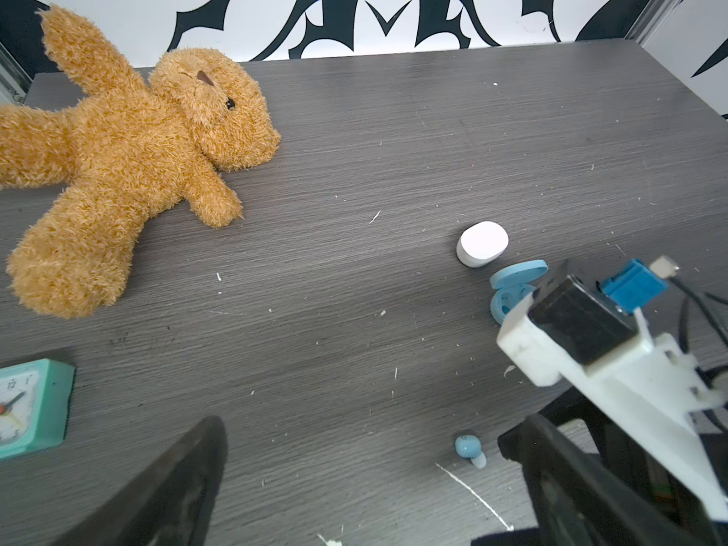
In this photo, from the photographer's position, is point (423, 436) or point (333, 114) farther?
point (333, 114)

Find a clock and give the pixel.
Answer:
(2,413)

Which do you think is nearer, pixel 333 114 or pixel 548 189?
pixel 548 189

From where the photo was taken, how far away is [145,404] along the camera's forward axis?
272 millimetres

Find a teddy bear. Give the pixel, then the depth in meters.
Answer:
(125, 155), 0.295 meters

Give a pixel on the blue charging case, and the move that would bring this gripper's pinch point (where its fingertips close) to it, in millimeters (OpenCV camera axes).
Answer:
(514, 289), offset (160, -32, 228)

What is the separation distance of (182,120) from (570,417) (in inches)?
16.74

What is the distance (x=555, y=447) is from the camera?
0.078 metres

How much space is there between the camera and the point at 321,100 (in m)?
0.474

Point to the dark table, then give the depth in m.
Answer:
[346,331], 0.311 m

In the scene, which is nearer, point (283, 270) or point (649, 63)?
point (283, 270)

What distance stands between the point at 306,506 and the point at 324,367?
0.100 meters

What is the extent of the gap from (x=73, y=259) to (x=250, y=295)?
13.8cm

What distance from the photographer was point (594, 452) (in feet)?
0.906

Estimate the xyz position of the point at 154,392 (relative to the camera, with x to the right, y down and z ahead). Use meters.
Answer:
(-0.184, 0.098, 0.277)

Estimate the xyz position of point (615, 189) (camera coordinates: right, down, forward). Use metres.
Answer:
(0.362, -0.113, 0.428)

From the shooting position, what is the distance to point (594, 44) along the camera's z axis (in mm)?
626

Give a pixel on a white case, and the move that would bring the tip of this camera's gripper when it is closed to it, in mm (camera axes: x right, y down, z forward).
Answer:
(482, 243), offset (132, -78, 242)

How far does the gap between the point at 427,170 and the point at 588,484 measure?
1.301ft

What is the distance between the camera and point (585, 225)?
0.394 m

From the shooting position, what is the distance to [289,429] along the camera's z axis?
10.67 inches

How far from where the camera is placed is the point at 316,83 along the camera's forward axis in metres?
0.496
